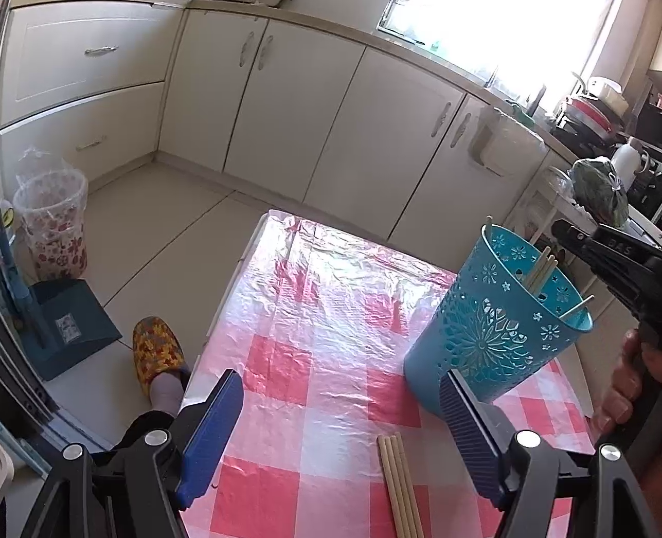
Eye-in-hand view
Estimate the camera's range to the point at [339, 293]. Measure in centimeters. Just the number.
35.2
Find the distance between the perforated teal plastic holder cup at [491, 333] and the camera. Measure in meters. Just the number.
0.205
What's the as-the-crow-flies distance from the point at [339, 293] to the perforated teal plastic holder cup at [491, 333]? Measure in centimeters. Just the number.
18.3
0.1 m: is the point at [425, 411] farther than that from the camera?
yes
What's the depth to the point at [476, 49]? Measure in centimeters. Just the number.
118.2
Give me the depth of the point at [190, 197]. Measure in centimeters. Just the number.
115.0
